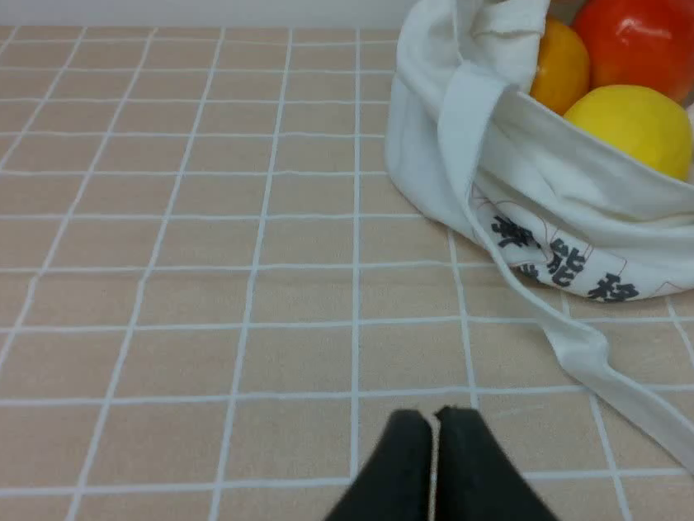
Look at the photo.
Q1. For this image, determine the depth of the bag @ column 615, row 212. Reply in plain English.
A1. Relative to the camera, the bag @ column 615, row 212 sits at a depth of 29 centimeters.

Q2. Compute the depth of pixel column 11, row 275 in camera coordinates. Reply in plain English.
A2. The range from the camera to pixel column 11, row 275 is 35 centimeters.

Q3. Quick check: how far is pixel column 390, row 513 from the lemon @ column 631, row 125? Reply in plain English.
A3. A string stretched from pixel column 390, row 513 to the lemon @ column 631, row 125 would measure 28 centimeters.

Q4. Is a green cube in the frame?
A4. no

